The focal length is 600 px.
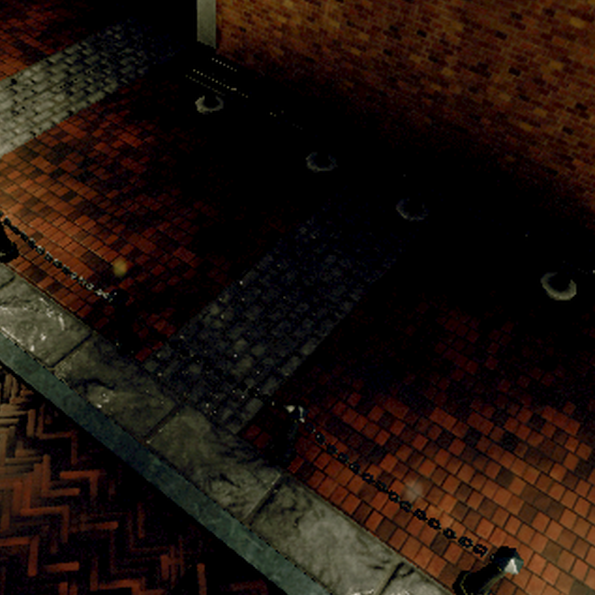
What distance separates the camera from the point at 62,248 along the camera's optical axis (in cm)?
703

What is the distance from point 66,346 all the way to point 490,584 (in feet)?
15.0

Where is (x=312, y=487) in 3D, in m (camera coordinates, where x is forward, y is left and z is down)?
(5.47, -0.13, 1.78)

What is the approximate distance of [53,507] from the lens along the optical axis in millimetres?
5112

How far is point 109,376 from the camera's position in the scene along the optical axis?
5.94 m

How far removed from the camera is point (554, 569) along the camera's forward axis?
5259 millimetres

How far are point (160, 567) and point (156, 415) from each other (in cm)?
144

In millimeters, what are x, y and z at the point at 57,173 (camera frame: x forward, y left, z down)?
(7882, 3186, -1595)

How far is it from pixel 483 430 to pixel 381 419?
1022 millimetres

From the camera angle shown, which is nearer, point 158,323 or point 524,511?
point 524,511

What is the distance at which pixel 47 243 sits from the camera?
23.2 ft

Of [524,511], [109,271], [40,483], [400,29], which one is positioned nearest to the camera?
[40,483]

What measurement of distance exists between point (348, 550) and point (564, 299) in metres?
4.15

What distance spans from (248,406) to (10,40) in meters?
7.72

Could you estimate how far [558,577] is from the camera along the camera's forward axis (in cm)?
523

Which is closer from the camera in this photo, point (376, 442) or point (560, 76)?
point (376, 442)

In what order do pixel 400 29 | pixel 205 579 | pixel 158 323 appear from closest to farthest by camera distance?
pixel 205 579, pixel 158 323, pixel 400 29

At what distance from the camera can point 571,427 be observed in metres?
6.28

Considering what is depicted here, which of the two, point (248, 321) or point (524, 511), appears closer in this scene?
point (524, 511)

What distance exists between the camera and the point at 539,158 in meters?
7.53

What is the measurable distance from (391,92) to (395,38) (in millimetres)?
652

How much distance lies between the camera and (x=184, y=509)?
5120 millimetres

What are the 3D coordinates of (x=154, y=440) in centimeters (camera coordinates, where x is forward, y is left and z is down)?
(554, 138, 138)
